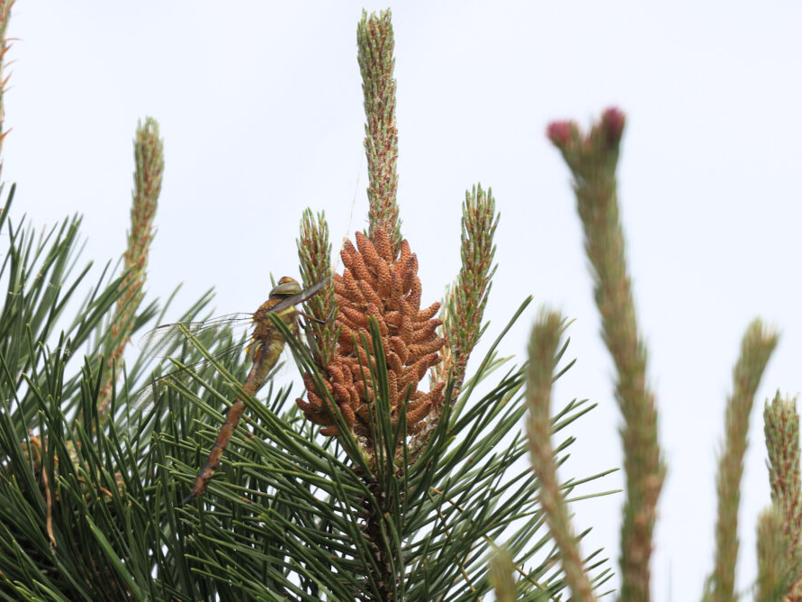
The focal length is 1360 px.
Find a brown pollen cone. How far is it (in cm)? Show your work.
Location: (397, 334)
Opposite edges: (368, 438), (384, 231)
Span in the image = √((384 - 368)² + (438 - 231)²) = 208 px
Actual span ≈ 5.7 cm
Depth = focal length · actual span / span in the image = 1360 · 5.7 / 208 = 37.3 cm
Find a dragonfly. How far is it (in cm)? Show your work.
Location: (257, 356)
Opposite edges: (187, 499), (289, 278)
Span in the image = √((289 - 187)² + (499 - 278)²) = 243 px
Actual span ≈ 6.8 cm
Depth = focal length · actual span / span in the image = 1360 · 6.8 / 243 = 38.1 cm
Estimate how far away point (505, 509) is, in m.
0.376
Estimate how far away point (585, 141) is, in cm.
25.8
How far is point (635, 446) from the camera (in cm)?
25.4
